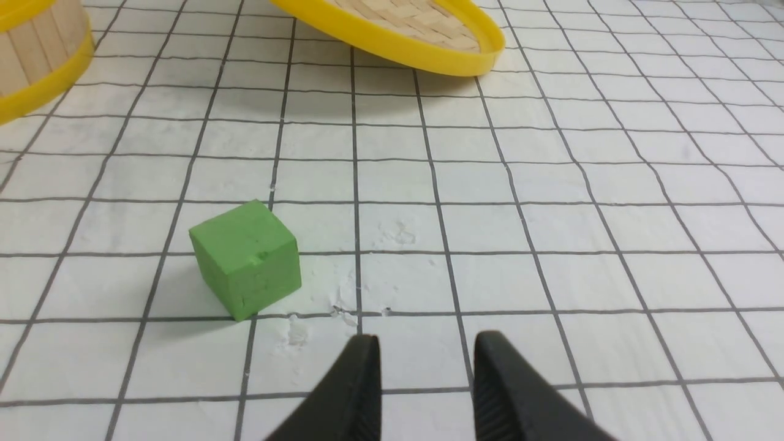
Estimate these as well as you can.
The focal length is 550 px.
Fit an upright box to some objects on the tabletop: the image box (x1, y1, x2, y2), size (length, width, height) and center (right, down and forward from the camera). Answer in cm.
- green cube: [189, 200, 301, 322], [3.6, 3.4, 3.5], [-6.6, 2.1, 25.4] cm

